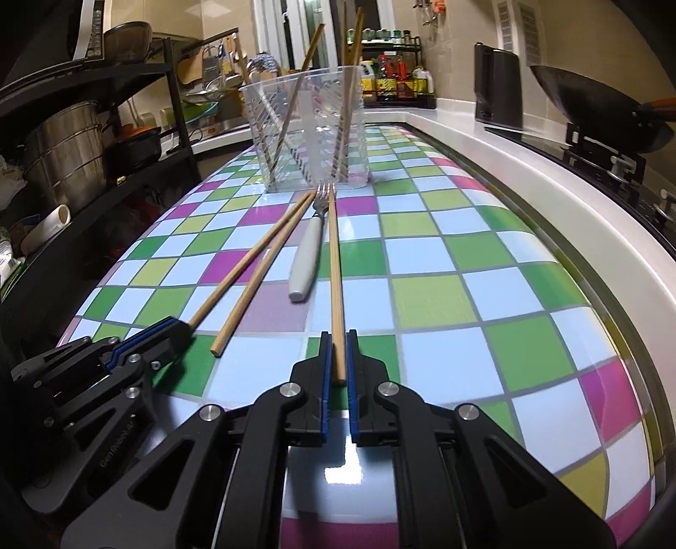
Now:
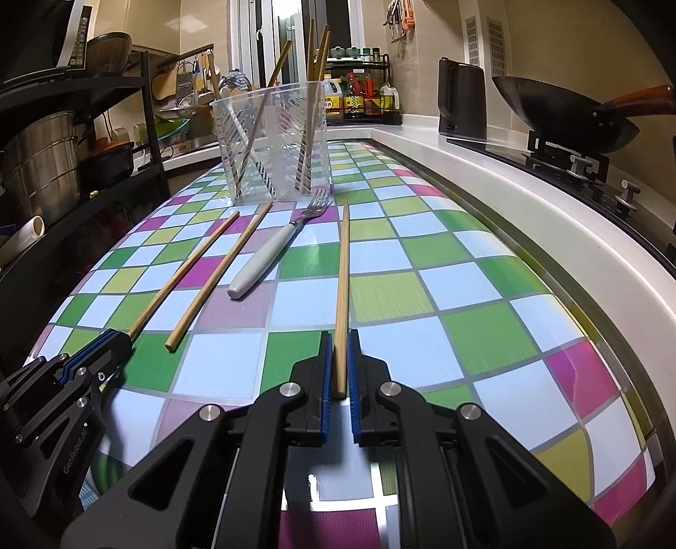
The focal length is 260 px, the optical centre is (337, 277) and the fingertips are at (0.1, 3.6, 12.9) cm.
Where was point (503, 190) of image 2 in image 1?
[544, 188]
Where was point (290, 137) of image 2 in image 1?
[322, 120]
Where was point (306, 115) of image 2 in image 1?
[343, 101]
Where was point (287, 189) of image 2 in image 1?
[323, 176]
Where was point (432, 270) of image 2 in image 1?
[475, 274]
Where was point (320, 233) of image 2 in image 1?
[359, 227]
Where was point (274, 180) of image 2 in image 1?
[310, 167]
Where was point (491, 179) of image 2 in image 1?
[531, 175]
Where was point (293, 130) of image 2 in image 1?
[324, 113]
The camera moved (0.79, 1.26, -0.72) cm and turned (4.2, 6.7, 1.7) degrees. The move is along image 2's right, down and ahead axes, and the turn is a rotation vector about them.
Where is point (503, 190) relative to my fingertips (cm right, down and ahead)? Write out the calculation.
In image 1: (544, 188)
Lens distortion: too large to triangulate
Estimated depth ~ 20.6 cm
Right of the camera ~ 16.3 cm
Down from the camera ~ -8.5 cm
Offset = (right, down, depth) - fingertips = (16.3, -8.5, 20.6) - (0.1, 3.6, 12.9) = (16.2, -12.1, 7.7) cm
Between the fingers? no
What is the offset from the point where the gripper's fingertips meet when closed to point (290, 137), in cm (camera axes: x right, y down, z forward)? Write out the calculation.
In image 1: (322, 120)
Lens distortion: too large to triangulate
Estimated depth ~ 28.5 cm
Right of the camera ~ -5.8 cm
Down from the camera ~ -17.3 cm
Offset = (right, down, depth) - fingertips = (-5.8, -17.3, 28.5) - (0.1, 3.6, 12.9) = (-5.9, -20.9, 15.6) cm
Between the fingers? no
